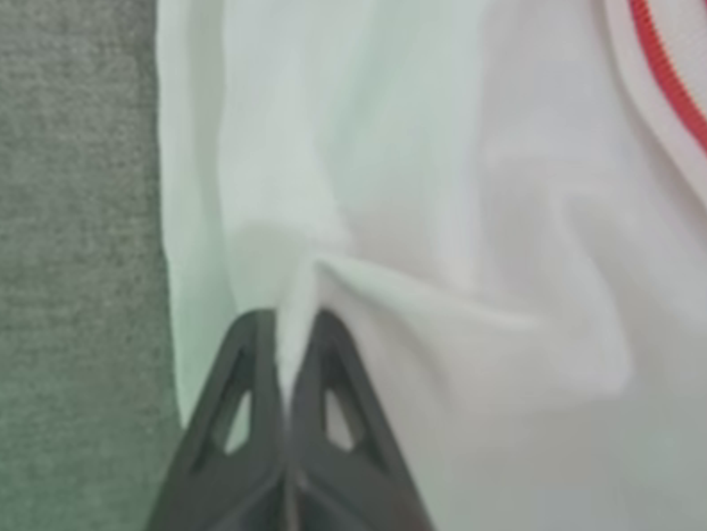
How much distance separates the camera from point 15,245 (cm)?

Relative to the camera, point 15,245 sits at a depth of 10.2 cm.

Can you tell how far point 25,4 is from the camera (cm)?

From the lens, point 25,4 is about 10.0 cm away.

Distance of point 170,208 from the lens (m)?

From the viewpoint of this photo, point 170,208 is 0.107 m away.

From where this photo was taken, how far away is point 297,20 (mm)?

The estimated depth of point 297,20 from the camera is 103 mm.

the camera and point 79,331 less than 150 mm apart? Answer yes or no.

yes

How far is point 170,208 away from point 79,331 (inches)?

As the crow flies, point 170,208 to point 79,331 is 0.7 in.

